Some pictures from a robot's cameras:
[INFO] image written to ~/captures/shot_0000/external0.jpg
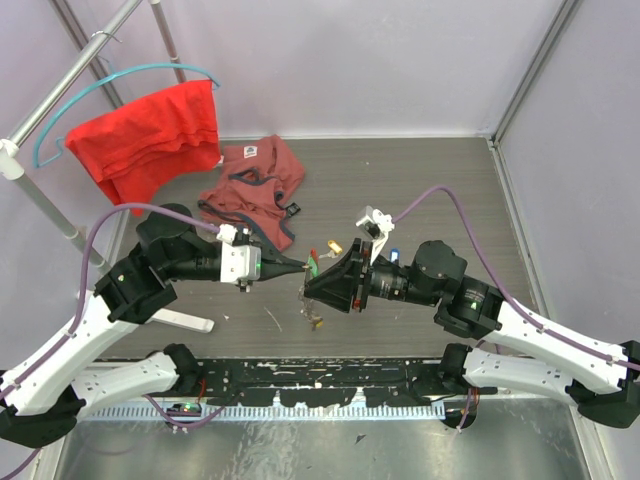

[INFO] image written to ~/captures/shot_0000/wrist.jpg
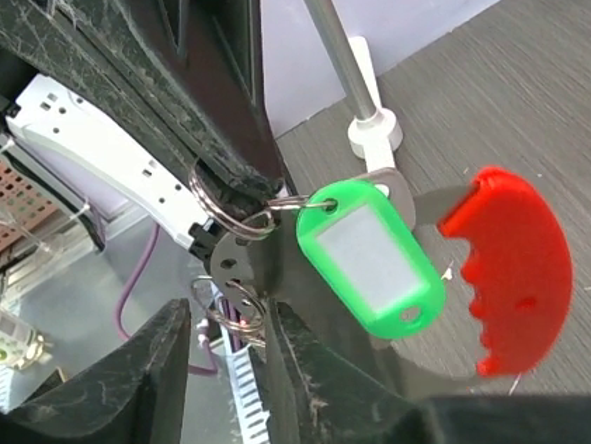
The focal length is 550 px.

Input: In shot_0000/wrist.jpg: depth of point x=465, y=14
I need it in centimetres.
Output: 77.3
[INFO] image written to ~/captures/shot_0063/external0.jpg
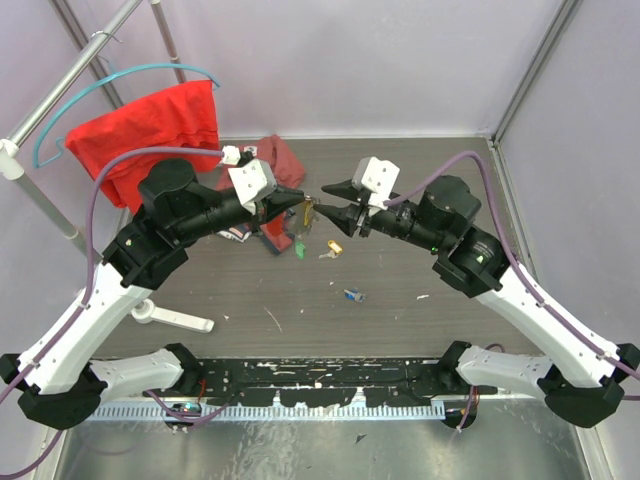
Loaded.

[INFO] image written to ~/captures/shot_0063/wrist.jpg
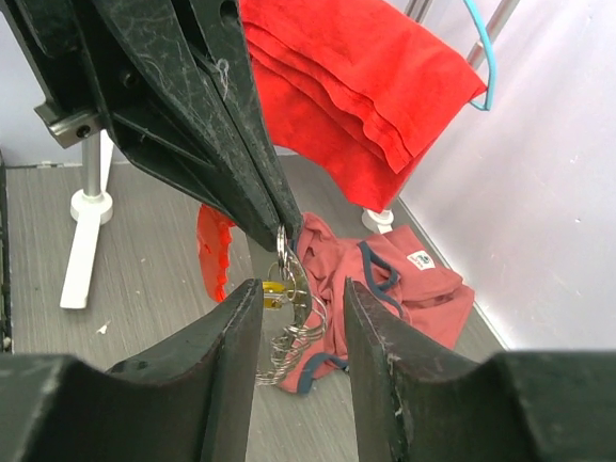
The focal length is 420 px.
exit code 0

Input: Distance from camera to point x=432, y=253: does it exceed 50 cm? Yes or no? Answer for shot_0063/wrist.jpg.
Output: yes
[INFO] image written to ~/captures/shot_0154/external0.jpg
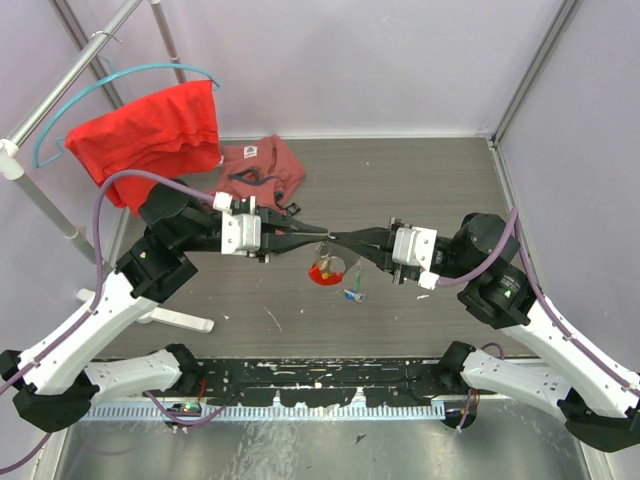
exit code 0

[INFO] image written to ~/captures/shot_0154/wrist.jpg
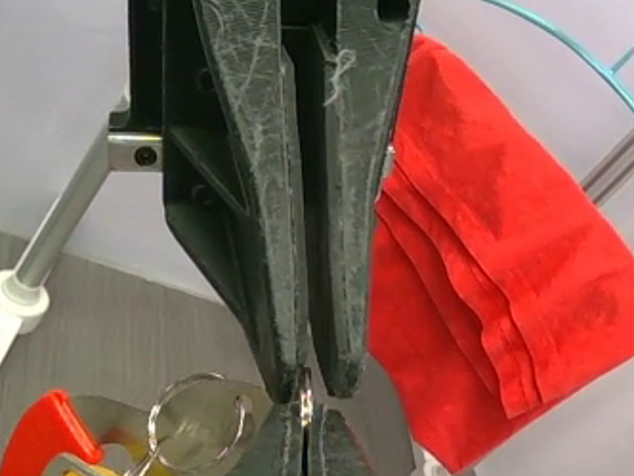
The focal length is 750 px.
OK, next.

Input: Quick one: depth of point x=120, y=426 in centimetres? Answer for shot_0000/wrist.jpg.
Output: 6.4
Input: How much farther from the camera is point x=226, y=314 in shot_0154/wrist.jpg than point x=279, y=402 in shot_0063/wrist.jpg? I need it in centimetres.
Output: 35.0
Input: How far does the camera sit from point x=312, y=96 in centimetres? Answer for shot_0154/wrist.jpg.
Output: 17.0
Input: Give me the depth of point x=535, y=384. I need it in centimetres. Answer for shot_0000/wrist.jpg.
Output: 43.0
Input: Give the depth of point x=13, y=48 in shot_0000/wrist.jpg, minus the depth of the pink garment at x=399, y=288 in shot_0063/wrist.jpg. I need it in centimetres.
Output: -55.8
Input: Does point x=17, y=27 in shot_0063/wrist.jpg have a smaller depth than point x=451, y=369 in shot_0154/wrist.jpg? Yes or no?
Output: yes
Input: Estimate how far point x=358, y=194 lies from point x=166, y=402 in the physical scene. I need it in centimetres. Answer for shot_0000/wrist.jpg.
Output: 5.8
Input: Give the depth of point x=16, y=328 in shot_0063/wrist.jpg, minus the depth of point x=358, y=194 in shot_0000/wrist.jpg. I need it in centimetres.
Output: 38.8
